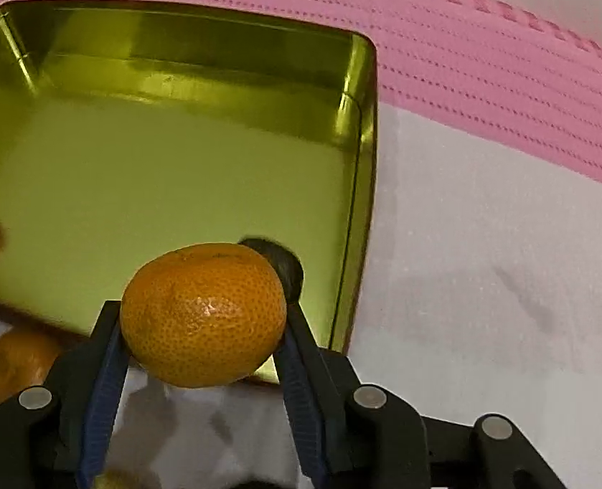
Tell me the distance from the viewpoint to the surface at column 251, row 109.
Estimated at 0.241 metres.
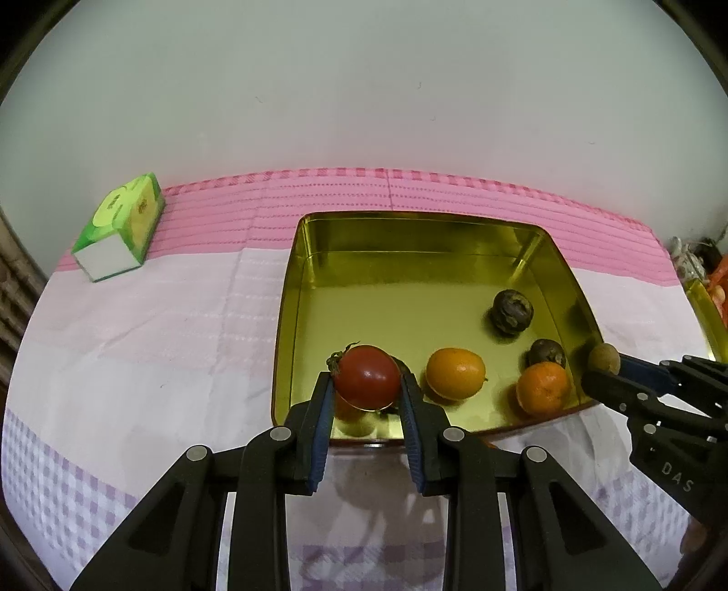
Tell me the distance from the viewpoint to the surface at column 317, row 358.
Estimated at 0.199 metres.
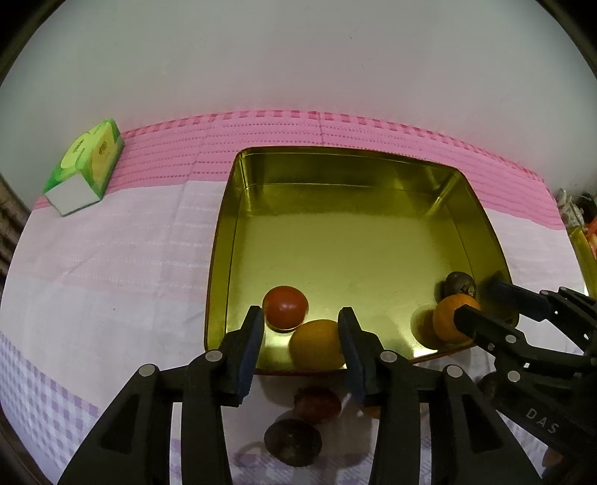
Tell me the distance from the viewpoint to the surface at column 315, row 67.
Estimated at 0.241 metres.
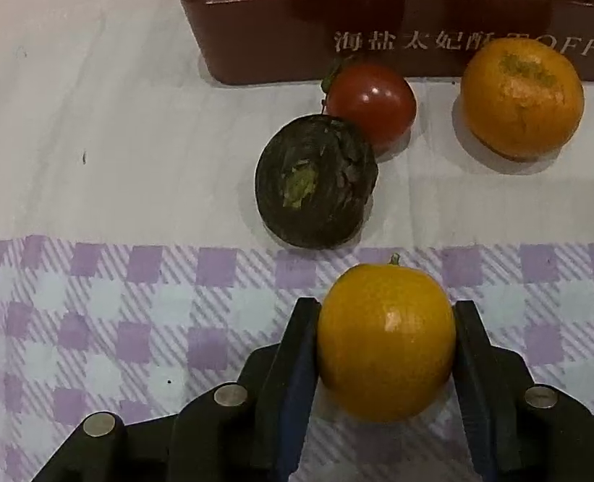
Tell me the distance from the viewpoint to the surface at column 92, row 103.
Estimated at 0.170 metres.
